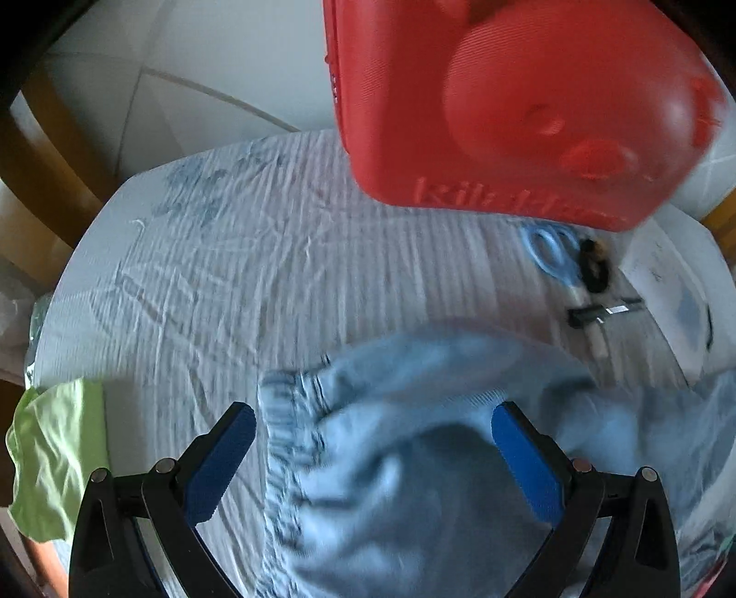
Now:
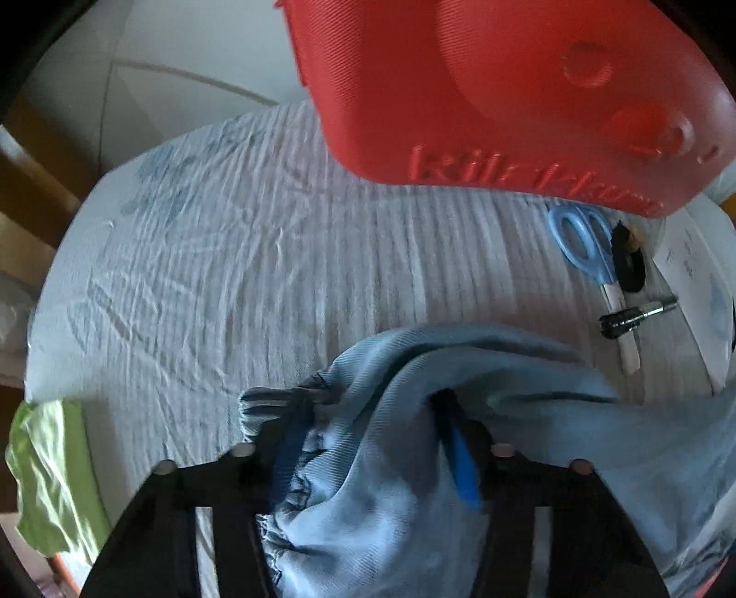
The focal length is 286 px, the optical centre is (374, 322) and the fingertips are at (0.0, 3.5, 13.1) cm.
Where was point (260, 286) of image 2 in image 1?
[291, 281]
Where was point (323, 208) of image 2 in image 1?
[344, 222]
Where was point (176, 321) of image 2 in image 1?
[213, 307]
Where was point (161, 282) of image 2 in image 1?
[198, 274]
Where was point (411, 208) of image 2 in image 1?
[413, 225]
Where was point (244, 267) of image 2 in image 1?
[277, 266]
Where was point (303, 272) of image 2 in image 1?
[328, 272]
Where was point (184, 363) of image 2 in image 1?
[218, 343]
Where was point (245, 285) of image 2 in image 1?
[278, 281]
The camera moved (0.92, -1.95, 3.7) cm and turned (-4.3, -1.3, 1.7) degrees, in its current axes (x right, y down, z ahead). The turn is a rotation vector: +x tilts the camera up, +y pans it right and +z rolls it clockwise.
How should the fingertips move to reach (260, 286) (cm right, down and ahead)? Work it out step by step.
In image 1: (291, 281)
Lens distortion: too large to triangulate
Estimated depth ≈ 14.3 cm
Right of the camera ≈ -6.1 cm
Down from the camera ≈ -1.9 cm
Offset = (right, down, depth) - fingertips = (-6.1, -1.9, 14.3) - (0.0, 3.5, 13.1) = (-6.1, -5.4, 1.2) cm
Between the fingers? no
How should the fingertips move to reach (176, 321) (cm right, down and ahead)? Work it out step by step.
In image 1: (213, 307)
Lens distortion: too large to triangulate
Estimated depth ≈ 14.5 cm
Right of the camera ≈ -12.1 cm
Down from the camera ≈ -0.1 cm
Offset = (right, down, depth) - fingertips = (-12.1, -0.1, 14.5) - (0.0, 3.5, 13.1) = (-12.1, -3.6, 1.4) cm
Between the fingers? no
